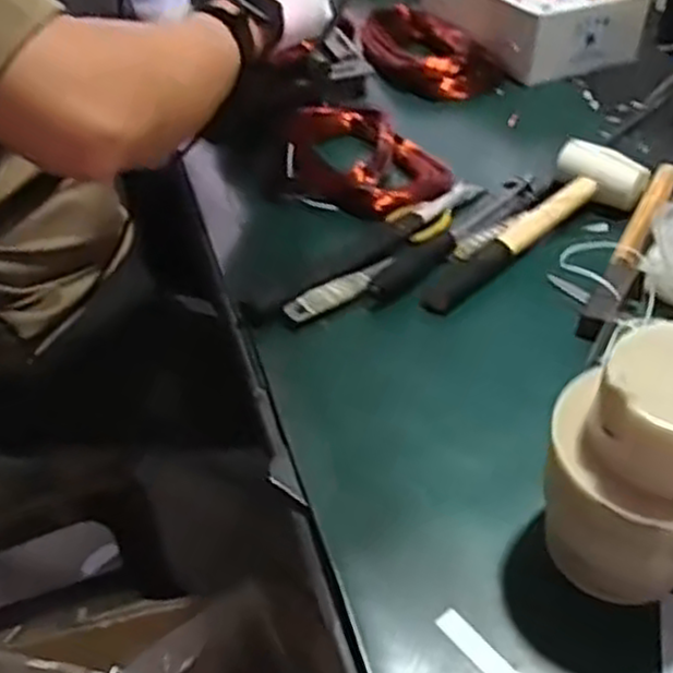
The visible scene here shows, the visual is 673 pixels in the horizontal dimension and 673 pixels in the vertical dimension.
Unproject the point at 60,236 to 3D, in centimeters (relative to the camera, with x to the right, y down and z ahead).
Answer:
(-28.9, -10.1, 86.8)

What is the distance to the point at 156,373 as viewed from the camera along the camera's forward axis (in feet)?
3.08

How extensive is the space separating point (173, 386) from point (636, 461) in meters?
0.66

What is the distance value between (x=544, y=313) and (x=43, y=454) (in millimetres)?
575

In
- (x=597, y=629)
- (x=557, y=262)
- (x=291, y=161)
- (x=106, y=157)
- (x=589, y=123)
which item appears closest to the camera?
(x=597, y=629)

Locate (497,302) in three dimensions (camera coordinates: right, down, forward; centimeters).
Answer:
(13.5, -2.6, 66.5)

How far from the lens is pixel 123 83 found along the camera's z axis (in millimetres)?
589

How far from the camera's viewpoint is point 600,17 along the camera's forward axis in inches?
38.85

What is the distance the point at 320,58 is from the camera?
0.95 m

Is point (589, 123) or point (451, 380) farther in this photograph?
point (589, 123)

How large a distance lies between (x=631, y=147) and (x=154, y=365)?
0.59 metres

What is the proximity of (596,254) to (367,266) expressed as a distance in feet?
0.65

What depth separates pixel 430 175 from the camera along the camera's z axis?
2.673ft

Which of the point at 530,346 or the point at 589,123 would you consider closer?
the point at 530,346

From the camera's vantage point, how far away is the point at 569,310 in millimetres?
646

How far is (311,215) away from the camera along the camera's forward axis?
805 mm

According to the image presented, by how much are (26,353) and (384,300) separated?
402mm

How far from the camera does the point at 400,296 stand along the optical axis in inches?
26.79

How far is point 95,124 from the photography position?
591 mm

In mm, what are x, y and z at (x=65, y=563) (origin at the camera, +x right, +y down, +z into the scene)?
(-525, 445, 1524)

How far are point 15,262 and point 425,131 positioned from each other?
48.5 centimetres

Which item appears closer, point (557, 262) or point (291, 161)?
point (557, 262)

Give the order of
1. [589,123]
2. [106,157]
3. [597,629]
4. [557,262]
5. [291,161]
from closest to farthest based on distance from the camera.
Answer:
[597,629]
[106,157]
[557,262]
[291,161]
[589,123]
